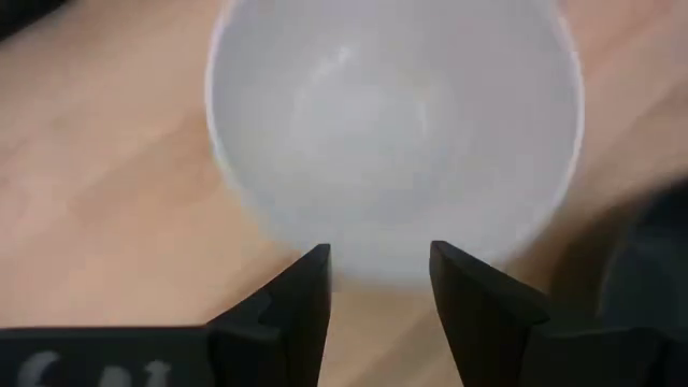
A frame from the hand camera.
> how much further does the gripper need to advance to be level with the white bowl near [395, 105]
Approx. 13.0 centimeters
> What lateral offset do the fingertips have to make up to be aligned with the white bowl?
Right 2.0 centimeters
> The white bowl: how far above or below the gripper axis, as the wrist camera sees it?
Up 3.4 centimeters
